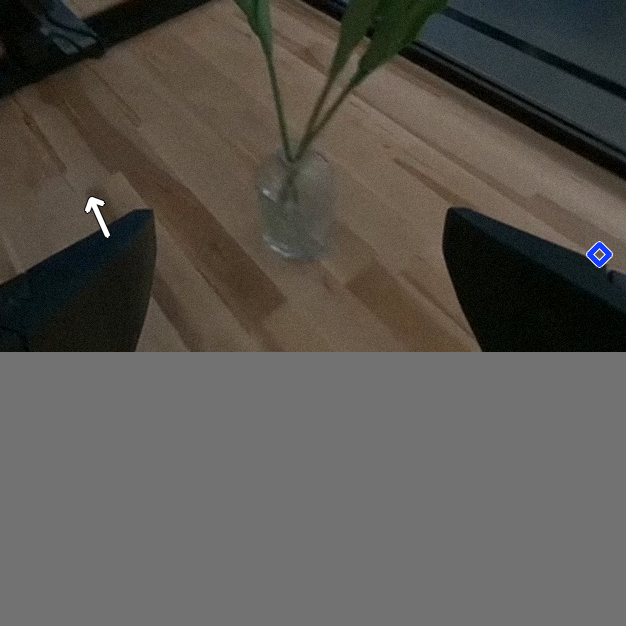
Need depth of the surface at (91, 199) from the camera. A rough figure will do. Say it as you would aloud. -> forty-nine centimetres
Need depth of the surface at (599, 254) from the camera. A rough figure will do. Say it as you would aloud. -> forty-five centimetres
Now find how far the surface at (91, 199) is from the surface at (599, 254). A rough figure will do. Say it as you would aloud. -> forty-seven centimetres
